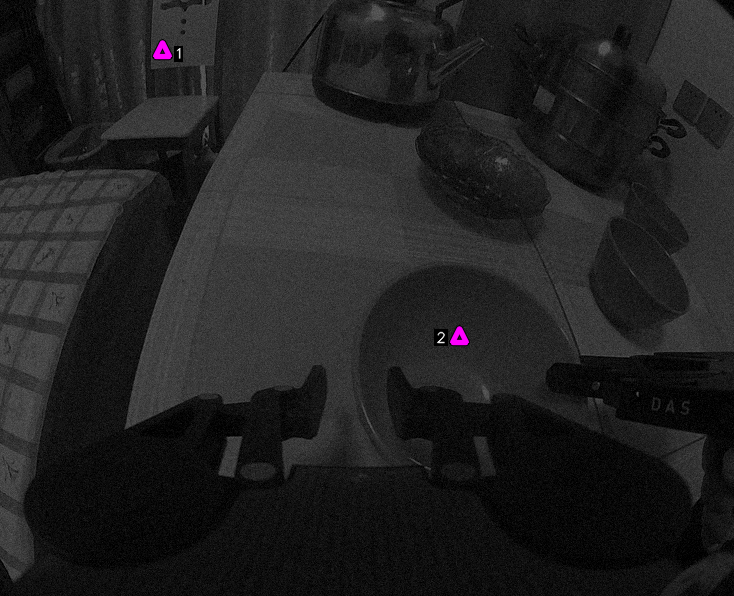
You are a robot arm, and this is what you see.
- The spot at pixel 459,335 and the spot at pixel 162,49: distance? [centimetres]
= 161.4
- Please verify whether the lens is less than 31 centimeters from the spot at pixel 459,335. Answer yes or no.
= Yes.
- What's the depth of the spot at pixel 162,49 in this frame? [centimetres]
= 101.6
